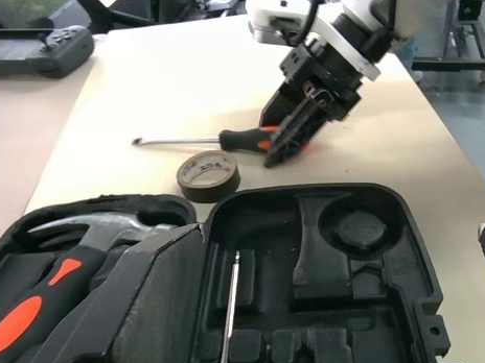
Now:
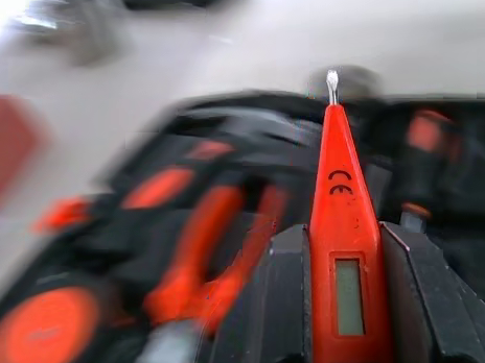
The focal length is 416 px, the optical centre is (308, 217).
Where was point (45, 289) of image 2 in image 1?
out of view
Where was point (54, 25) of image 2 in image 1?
out of view
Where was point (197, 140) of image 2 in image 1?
[45, 258]
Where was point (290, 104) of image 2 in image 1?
[145, 206]
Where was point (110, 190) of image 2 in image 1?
out of view
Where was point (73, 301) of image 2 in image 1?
out of view
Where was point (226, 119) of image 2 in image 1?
[75, 228]
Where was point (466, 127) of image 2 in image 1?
[304, 214]
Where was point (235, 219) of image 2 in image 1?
hidden
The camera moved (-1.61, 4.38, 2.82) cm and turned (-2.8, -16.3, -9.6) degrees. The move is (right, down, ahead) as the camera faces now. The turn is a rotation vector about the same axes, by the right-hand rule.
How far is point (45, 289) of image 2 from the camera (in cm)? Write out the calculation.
Match in image 1: out of view, so can't triangulate
Depth by eye ≈ 19.7 cm
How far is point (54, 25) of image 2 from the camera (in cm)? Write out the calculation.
Match in image 1: out of view, so can't triangulate
Depth by eye ≈ 46.1 cm
